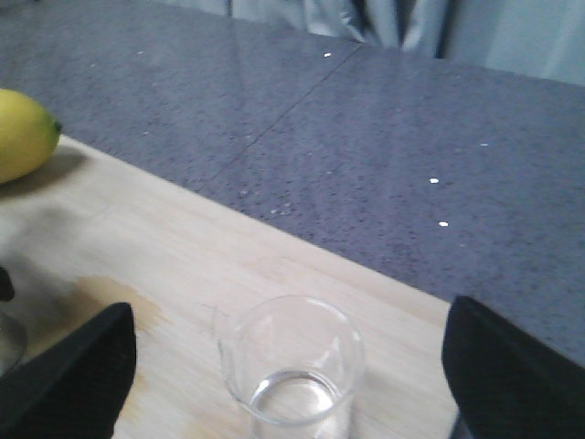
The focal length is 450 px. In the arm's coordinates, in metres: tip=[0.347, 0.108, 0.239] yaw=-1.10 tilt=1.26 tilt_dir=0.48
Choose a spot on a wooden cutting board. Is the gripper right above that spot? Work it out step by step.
Wooden cutting board: pixel (98, 232)
Where the gripper would land: (307, 431)
Offset right in the picture ≈ -0.130 m
Offset up in the picture ≈ 0.149 m
Picture right, in the arm's axes = (cos(yaw), sin(yaw)) = (cos(-1.10), sin(-1.10)) = (0.454, -0.891)
Picture up, in the arm's axes = (-sin(yaw), cos(yaw)) = (0.891, 0.454)
Move = offset right × picture right + offset up × picture up = -0.130 × (0.454, -0.891) + 0.149 × (0.891, 0.454) = (0.074, 0.183) m
New position = tip + move = (0.347, 0.108) + (0.074, 0.183) = (0.421, 0.291) m
Distance to move = √(0.074² + 0.183²) = 0.197 m
Lined up (within 0.02 m)? 0.197 ≥ 0.02, so no
